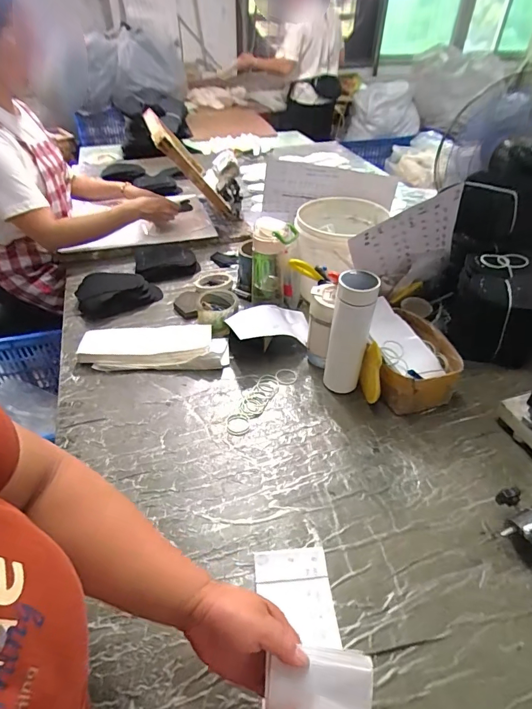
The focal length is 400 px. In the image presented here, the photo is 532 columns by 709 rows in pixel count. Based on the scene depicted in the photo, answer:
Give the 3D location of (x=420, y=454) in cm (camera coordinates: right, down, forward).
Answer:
(25.3, 16.3, 65.4)

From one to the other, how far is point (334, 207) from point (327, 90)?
5.954ft

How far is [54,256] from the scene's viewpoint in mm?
1103

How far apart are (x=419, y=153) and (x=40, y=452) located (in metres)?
2.75

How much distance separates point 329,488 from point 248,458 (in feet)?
0.44

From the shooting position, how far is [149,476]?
612 mm

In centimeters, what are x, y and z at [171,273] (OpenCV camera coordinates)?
(-24.9, -21.3, 105.1)

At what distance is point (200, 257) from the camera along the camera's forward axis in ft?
3.66

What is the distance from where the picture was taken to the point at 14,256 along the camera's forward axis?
3.545 feet

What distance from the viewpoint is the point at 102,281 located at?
0.94 m

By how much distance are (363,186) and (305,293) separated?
0.913ft

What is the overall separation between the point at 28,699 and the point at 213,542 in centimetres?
34.6

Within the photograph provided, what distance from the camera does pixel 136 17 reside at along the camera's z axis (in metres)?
2.00

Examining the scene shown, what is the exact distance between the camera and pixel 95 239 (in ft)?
3.47

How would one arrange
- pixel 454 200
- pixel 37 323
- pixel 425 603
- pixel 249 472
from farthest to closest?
pixel 37 323 > pixel 454 200 > pixel 249 472 > pixel 425 603

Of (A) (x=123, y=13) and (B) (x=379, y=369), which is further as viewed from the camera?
(A) (x=123, y=13)

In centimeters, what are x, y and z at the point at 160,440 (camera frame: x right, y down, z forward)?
(-17.6, 14.3, 66.3)

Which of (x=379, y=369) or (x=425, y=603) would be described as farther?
(x=379, y=369)

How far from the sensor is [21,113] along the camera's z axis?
1018mm

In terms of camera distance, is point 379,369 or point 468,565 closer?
point 468,565

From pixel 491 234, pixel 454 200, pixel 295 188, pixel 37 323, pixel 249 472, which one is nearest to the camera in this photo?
pixel 249 472

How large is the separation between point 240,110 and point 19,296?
1.98 meters

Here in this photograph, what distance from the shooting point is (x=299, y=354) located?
82.6 cm
